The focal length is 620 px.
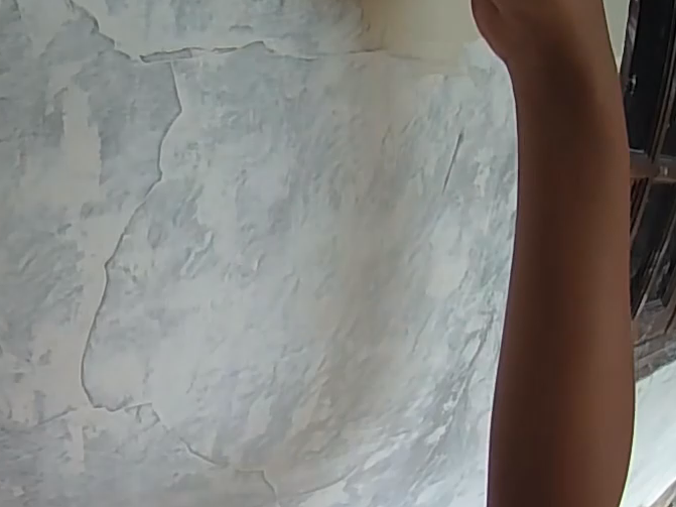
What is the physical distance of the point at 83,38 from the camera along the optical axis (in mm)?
230

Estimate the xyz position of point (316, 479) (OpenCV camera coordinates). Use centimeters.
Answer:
(-1.0, 18.1, 48.5)

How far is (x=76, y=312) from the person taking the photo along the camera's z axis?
0.284 m

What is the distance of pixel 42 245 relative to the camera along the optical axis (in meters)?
0.259

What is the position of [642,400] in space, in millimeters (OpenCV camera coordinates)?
(553, 216, 969)

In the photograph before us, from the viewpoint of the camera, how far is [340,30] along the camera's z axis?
0.995 feet

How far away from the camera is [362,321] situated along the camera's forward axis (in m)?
0.416

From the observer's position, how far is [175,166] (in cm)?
28.2

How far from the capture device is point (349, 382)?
1.451 feet

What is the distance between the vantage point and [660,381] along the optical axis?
983 millimetres

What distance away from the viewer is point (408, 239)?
1.325 feet
